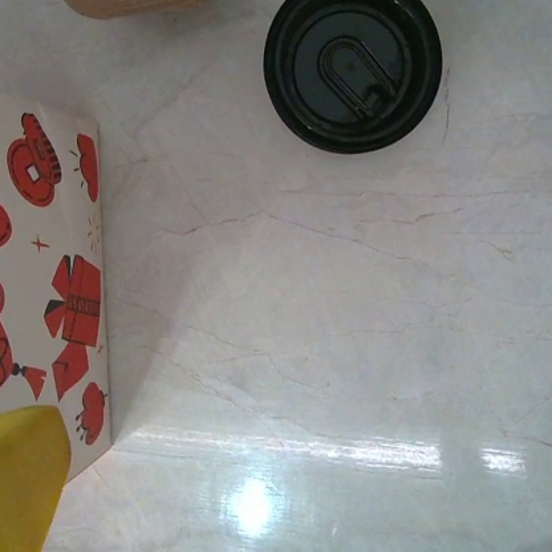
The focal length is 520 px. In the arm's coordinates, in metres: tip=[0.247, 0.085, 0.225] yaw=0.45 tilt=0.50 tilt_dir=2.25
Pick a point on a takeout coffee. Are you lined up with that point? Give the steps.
Takeout coffee: pixel (353, 59)
Spot straight below the gripper: (370, 305)
Offset right in the picture ≈ -0.006 m
Offset up in the picture ≈ 0.135 m
Picture right, in the arm's axes = (cos(yaw), sin(yaw)) = (cos(0.45), sin(0.45)) = (0.900, 0.435)
Picture up, in the arm's axes = (-sin(yaw), cos(yaw)) = (-0.435, 0.900)
Move = offset right × picture right + offset up × picture up = -0.006 × (0.900, 0.435) + 0.135 × (-0.435, 0.900) = (-0.064, 0.119) m
Goal = tip + move = (0.247, 0.085) + (-0.064, 0.119) = (0.183, 0.204) m
Length of the move = √((-0.064)² + 0.119²) = 0.135 m
Lined up (within 0.02 m)? 0.135 ≥ 0.02, so no
